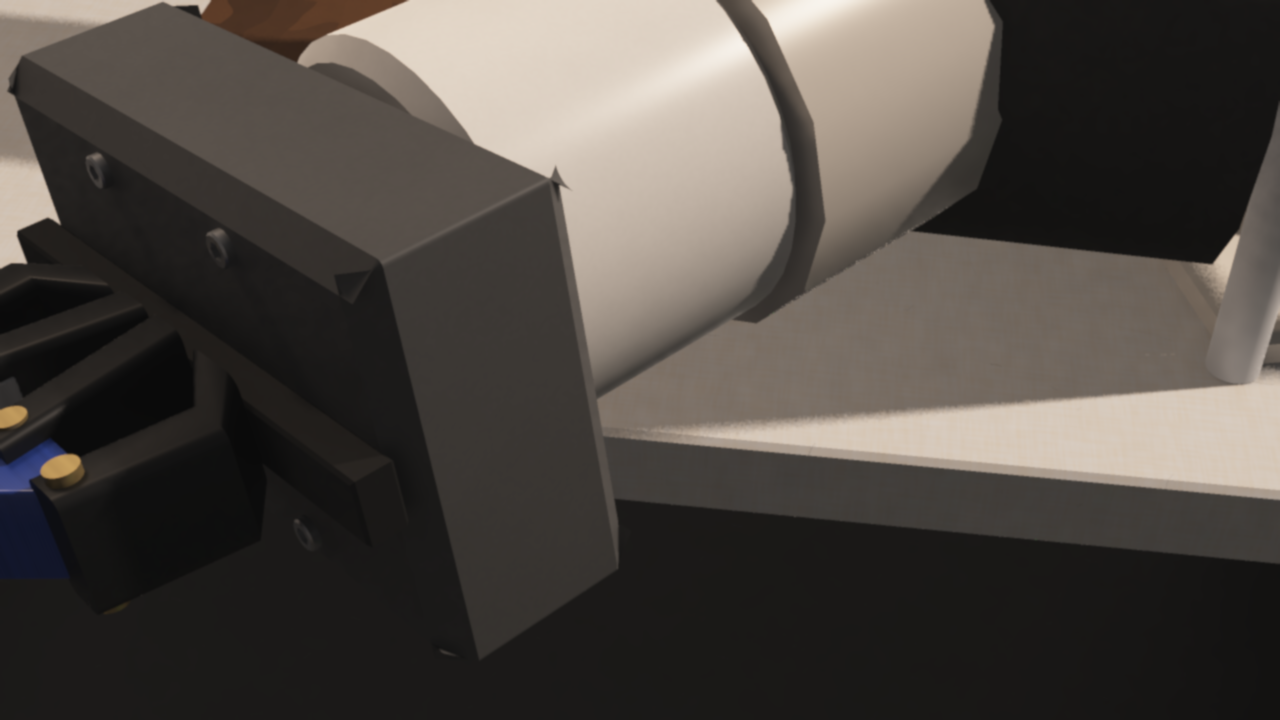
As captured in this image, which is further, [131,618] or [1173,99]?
[131,618]

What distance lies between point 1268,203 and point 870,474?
0.14 metres

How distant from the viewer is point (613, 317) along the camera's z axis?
23.6 cm

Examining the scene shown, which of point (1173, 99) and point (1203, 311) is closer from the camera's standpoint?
point (1173, 99)

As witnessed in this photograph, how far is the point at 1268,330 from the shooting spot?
53.0cm

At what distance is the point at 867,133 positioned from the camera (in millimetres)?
253

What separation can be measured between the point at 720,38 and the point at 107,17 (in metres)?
0.54

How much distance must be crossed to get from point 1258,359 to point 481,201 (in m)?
0.40

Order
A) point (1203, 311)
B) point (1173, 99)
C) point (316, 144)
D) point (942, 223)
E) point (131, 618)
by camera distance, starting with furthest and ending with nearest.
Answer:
point (131, 618) > point (1203, 311) > point (942, 223) > point (1173, 99) > point (316, 144)

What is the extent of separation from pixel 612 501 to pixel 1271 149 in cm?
33.2

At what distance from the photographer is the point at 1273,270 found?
513 millimetres

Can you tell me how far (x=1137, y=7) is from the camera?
26.1 cm

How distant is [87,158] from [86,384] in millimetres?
36

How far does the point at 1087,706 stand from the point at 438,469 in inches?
52.54

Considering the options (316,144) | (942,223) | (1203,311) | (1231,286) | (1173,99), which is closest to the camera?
(316,144)

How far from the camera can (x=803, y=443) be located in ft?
1.70

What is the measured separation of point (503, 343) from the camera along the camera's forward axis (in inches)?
7.95

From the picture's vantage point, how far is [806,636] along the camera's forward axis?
1.50 m

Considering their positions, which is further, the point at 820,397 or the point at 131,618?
the point at 131,618

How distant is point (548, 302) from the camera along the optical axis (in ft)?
0.67

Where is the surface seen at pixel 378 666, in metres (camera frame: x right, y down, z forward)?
(-0.223, 0.261, 1.472)

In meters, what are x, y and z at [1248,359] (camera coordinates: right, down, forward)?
(0.188, 0.000, 0.535)

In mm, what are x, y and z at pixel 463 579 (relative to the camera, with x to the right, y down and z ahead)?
(-22, 27, 212)
